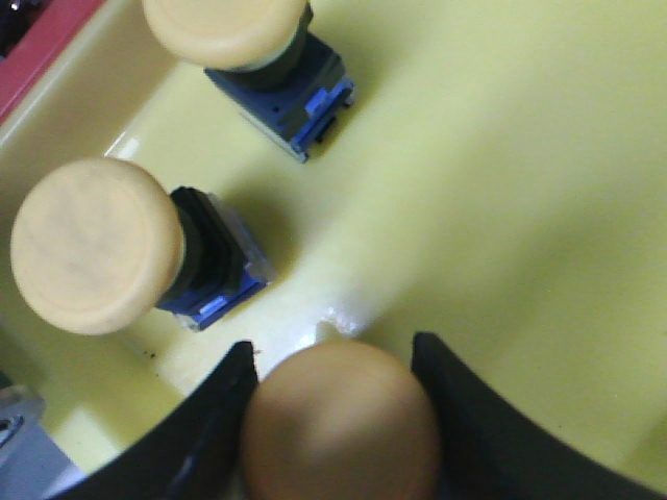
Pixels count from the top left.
Centering the tool tip on the yellow button at pixel 98,231 calls for a sideways translation of 5 centimetres left.
On the wrist cam picture, the yellow button at pixel 98,231 is away from where the fingers aim, vertically, by 3 centimetres up.
